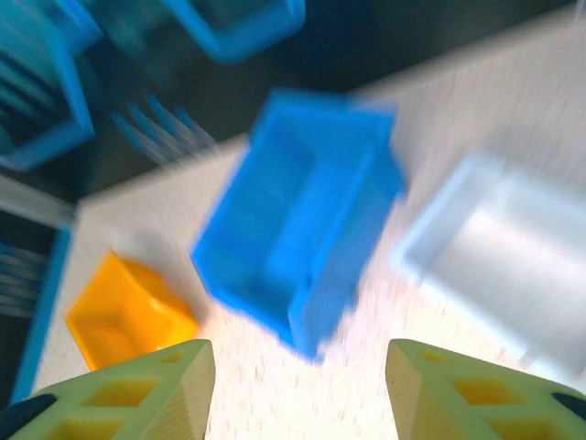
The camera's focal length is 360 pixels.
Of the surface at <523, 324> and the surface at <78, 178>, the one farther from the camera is the surface at <78, 178>.
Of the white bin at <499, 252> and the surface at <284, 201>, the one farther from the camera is the surface at <284, 201>.
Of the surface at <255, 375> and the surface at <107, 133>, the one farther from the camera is the surface at <107, 133>.
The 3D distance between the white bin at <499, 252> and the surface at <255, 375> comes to 0.292 m.
